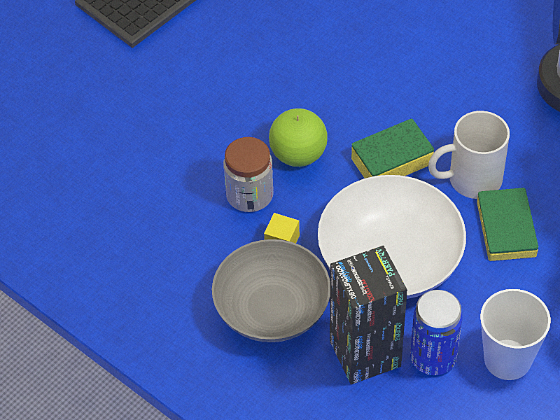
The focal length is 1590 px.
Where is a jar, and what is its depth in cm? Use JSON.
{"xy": [436, 332], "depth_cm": 198.7}
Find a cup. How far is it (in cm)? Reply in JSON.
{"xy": [512, 327], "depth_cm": 207.7}
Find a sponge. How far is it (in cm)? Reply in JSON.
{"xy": [393, 151], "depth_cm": 224.2}
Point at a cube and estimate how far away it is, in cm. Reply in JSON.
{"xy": [283, 229], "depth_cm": 216.7}
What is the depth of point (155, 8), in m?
2.44
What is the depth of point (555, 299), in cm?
213.5
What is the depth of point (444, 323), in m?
1.98
